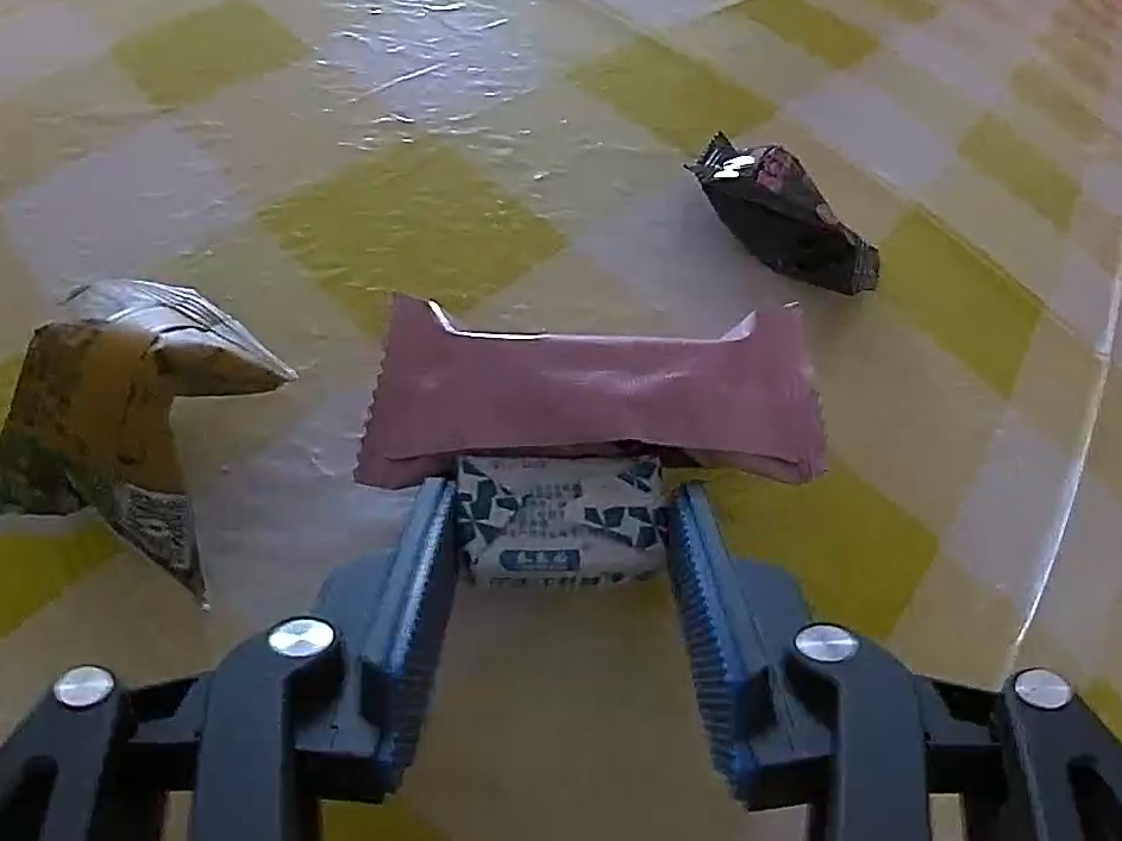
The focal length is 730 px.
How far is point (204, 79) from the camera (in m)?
0.20
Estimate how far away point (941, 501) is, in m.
0.15
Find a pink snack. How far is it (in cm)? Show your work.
Position in the image: (732, 399)
Edges: (375, 391), (814, 391)
Size in pixels = 814 - 375 = 439 px
Actual size ≈ 8.1 cm
Distance = focal length * actual size / size in pixels = 730 * 8.1 / 439 = 13.5 cm
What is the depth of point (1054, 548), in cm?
14.6
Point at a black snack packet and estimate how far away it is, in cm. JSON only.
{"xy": [758, 189], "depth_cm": 17.8}
